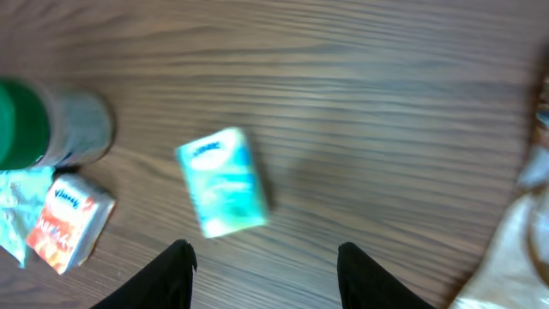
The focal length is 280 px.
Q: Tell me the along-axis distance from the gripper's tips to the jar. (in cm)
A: 11.5 cm
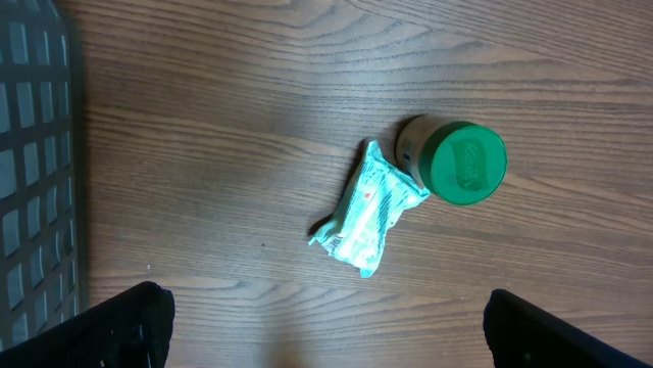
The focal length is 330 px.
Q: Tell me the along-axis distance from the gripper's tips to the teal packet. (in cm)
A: 20.7 cm
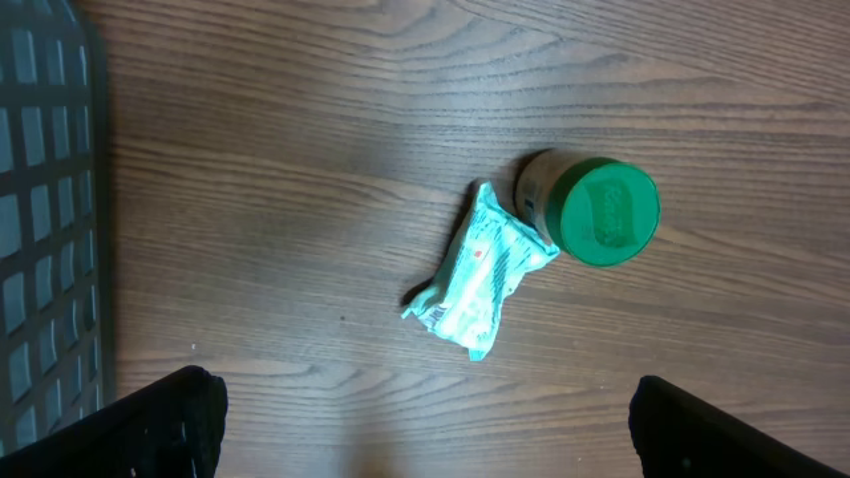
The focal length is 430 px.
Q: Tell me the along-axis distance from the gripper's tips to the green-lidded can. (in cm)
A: 16.8 cm
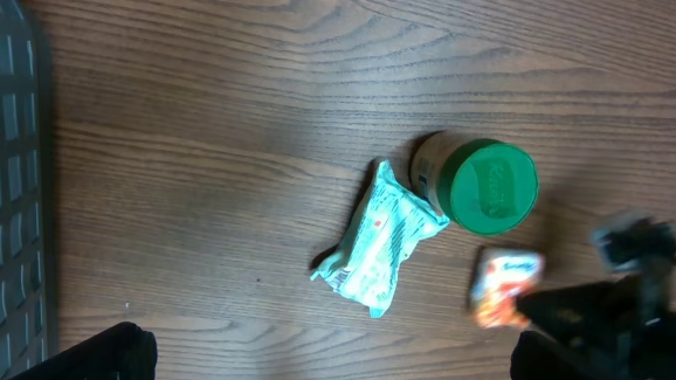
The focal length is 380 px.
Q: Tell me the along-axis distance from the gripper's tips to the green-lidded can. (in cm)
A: 16.8 cm
